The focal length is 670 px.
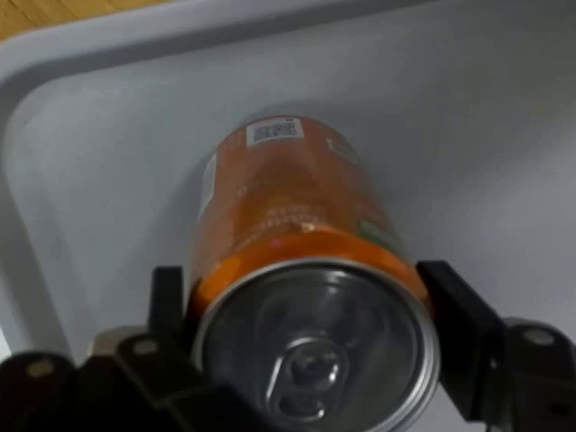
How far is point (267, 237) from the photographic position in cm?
14.6

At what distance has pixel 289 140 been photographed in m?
0.201

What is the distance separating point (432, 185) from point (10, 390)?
0.192 meters

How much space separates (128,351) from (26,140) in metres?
0.156

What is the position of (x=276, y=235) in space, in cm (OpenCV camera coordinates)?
(-0.3, 0.4, 14.6)

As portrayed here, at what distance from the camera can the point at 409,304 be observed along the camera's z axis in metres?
0.146

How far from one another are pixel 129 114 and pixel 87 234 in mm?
56

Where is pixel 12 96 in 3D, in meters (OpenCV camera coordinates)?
(-0.100, -0.044, 0.232)

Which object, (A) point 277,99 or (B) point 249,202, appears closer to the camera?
(B) point 249,202

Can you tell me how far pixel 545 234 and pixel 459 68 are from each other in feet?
0.252

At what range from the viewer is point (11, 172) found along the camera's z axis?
0.251m

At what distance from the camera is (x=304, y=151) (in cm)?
19.3

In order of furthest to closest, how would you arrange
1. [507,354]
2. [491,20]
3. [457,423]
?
[457,423] > [491,20] > [507,354]

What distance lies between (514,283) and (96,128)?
17.6 cm

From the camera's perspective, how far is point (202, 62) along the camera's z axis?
0.236 meters

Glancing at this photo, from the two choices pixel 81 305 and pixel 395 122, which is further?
pixel 81 305

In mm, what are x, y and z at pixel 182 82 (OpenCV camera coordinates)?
(-38, -48, 239)

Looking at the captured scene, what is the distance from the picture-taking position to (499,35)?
0.238m

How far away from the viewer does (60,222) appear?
263 millimetres

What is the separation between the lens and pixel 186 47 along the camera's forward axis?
0.755 ft

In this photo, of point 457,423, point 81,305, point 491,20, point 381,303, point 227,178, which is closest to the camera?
point 381,303

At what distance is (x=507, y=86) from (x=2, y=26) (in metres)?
1.023
